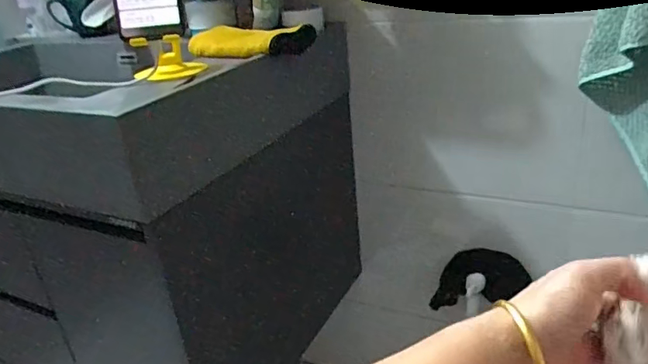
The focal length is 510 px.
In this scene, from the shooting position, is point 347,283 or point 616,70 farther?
point 347,283

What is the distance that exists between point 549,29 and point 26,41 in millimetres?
1031

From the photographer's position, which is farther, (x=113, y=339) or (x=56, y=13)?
(x=113, y=339)

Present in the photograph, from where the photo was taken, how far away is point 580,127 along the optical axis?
0.752m

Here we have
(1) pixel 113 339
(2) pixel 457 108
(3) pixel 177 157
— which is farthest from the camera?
(1) pixel 113 339

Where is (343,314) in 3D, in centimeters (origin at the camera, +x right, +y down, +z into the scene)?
(4.1, 27.1, 104.0)

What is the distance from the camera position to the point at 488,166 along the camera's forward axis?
0.861m

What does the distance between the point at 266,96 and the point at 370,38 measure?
25.7 cm

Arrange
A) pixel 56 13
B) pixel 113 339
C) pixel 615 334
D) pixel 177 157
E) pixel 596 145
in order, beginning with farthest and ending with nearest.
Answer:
pixel 113 339
pixel 56 13
pixel 596 145
pixel 177 157
pixel 615 334

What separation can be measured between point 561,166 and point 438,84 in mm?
238

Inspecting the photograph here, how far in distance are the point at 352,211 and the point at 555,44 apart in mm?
458

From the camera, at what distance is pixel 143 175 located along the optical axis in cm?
55.8

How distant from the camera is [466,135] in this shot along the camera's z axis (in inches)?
34.14

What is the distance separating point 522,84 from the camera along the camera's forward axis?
79.1 centimetres

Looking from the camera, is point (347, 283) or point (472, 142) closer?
point (472, 142)

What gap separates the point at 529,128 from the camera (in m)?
0.808

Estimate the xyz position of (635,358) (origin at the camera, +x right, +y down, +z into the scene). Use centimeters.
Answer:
(18.1, 10.2, 29.4)

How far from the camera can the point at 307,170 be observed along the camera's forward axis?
862 mm

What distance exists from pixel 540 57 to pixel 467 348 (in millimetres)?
616

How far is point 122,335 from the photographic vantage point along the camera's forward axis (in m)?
1.315

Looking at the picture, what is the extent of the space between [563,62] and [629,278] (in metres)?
0.537

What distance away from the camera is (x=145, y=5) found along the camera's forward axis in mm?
630

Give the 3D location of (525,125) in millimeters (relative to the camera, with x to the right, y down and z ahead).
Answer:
(323, -90, 810)
